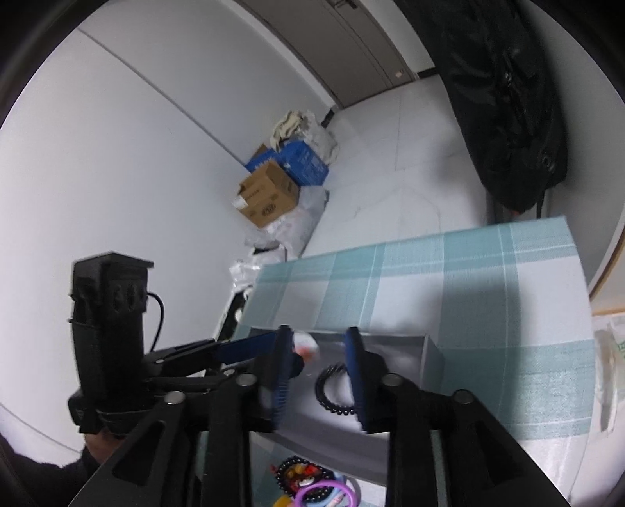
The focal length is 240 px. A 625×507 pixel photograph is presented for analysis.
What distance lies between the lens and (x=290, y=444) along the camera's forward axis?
0.523ft

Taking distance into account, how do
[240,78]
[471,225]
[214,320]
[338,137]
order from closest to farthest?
1. [471,225]
2. [214,320]
3. [240,78]
4. [338,137]

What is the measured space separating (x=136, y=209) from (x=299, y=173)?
833mm

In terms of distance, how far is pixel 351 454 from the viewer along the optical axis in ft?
0.53

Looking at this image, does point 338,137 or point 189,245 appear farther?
point 338,137

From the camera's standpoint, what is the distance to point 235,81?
46.52 inches

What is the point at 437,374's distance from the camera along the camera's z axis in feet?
0.48

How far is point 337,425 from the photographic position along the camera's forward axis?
185 mm

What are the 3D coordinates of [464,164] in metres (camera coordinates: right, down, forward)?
(0.591, -0.431, 0.780)

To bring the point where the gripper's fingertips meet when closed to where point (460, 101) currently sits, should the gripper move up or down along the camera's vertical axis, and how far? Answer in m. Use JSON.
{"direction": "up", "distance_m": 0.264}

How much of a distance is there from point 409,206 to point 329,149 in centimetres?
85.0

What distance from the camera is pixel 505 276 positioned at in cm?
16.2

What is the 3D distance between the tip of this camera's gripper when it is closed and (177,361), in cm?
12.0

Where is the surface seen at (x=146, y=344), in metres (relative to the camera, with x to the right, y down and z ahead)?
(-0.738, 0.315, 0.803)

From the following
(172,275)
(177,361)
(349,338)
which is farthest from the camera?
(172,275)

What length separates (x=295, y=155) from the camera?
3.891 ft

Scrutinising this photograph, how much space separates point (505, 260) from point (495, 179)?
0.21 m

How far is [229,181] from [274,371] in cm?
130.1

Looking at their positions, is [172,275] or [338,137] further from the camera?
[338,137]

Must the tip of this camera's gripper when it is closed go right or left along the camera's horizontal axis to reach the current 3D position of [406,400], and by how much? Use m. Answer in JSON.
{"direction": "right", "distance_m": 0.027}

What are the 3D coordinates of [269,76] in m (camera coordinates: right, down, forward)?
(-0.389, -1.544, 1.424)

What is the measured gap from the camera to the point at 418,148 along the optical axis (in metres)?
1.01

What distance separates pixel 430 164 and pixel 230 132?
110.2cm

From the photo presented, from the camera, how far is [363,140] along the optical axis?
4.540ft

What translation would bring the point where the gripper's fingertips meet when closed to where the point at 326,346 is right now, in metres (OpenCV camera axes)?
(0.007, 0.038, 0.102)

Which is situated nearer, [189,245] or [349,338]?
[349,338]

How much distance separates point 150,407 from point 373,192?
1.09m
